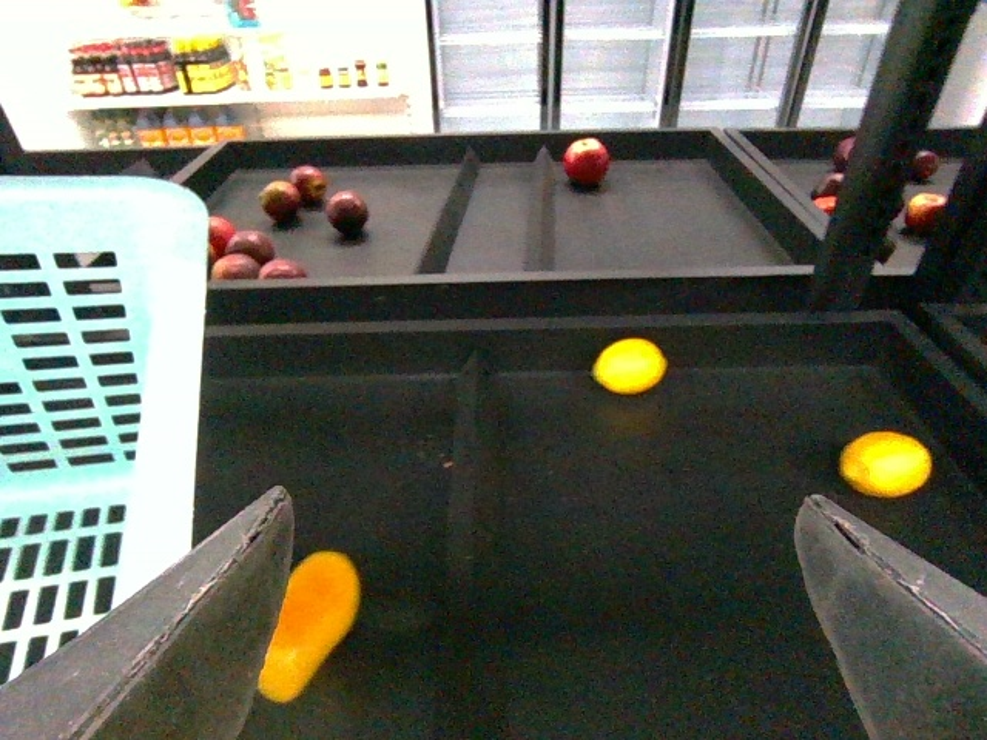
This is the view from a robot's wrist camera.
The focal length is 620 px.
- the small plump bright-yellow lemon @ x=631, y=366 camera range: 75.7 centimetres
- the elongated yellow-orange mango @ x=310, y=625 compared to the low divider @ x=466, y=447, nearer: the elongated yellow-orange mango
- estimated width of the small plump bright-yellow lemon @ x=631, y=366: 9.2 centimetres
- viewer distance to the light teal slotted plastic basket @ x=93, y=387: 34.5 centimetres
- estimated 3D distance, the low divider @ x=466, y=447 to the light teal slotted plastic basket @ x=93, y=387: 40.0 centimetres
